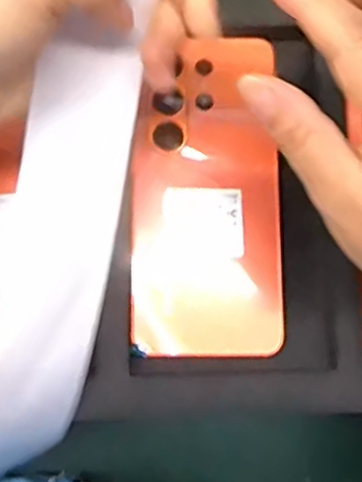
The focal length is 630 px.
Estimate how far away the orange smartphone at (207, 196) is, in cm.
33.2
